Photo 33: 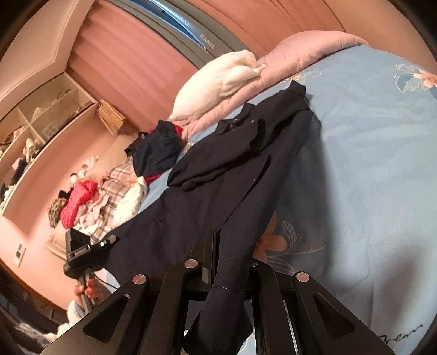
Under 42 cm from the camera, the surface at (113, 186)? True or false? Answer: False.
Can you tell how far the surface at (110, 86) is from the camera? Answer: ~115.3 cm.
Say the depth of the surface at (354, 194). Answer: ~14.2 cm.
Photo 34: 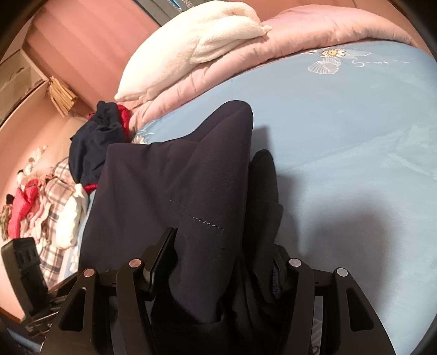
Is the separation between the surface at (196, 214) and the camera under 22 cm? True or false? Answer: True.
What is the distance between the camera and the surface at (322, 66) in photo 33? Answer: ~36.5 cm.
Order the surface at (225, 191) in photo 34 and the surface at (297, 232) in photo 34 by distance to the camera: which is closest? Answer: The surface at (225, 191) in photo 34.
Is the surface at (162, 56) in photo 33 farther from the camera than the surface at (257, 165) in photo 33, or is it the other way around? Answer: The surface at (162, 56) in photo 33.
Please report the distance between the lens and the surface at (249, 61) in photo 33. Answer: ~55.9 cm.
